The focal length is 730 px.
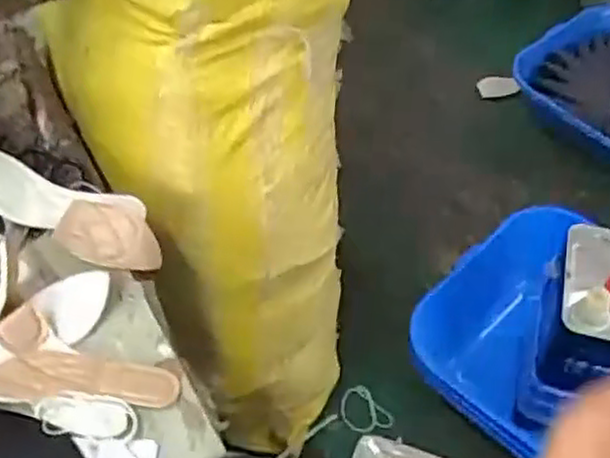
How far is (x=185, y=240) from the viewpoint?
3.299 feet

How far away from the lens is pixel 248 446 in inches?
53.72

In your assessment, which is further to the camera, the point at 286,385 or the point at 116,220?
the point at 286,385

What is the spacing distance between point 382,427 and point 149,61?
894 mm

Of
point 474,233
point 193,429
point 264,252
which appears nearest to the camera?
point 193,429

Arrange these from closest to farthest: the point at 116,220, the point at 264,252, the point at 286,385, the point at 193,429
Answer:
the point at 193,429 → the point at 116,220 → the point at 264,252 → the point at 286,385

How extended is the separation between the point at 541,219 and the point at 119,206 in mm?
947

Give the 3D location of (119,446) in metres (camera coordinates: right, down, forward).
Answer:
(-0.178, 0.208, 0.693)

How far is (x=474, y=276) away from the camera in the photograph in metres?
1.435

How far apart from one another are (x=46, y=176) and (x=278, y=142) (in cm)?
29.3

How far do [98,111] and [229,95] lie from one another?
0.643ft

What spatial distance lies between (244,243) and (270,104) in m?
0.190

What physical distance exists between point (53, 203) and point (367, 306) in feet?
2.635

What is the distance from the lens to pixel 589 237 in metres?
1.226

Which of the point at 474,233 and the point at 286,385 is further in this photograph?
the point at 474,233

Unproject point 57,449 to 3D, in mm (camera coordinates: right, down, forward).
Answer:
(-237, 211, 691)

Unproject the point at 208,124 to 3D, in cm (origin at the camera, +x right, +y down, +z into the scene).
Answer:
(-11.9, -12.8, 89.9)

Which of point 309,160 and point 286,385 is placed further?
point 286,385

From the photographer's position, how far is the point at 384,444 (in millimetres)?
1063

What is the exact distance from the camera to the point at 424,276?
166.7 cm

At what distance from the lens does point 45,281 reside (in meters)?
0.845

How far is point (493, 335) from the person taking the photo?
143.7 cm

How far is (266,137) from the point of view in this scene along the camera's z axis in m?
0.921
